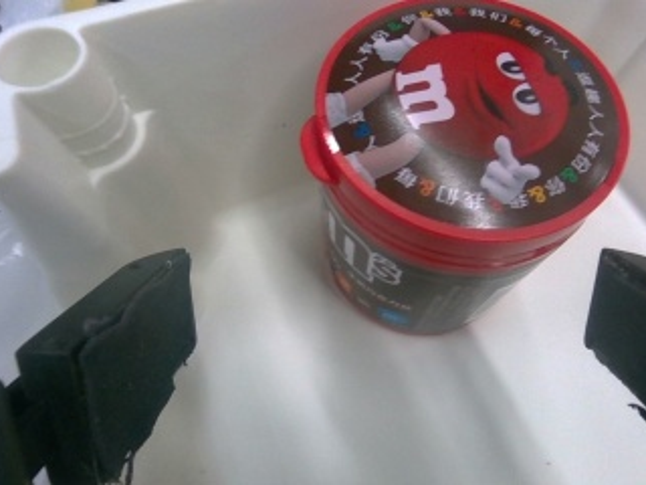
Point to any tub, then give the depth in metres. It may not be in the frame, in which case answer can't see it.
(x=471, y=152), 0.079 meters
As seen in the photo, which lies farther from the camera: the point at (x=277, y=411) or the round white post? It may not be in the frame, in which case answer can't see it.
The point at (x=277, y=411).
Depth of the point at (x=33, y=59) from the viewer?
0.088 meters.
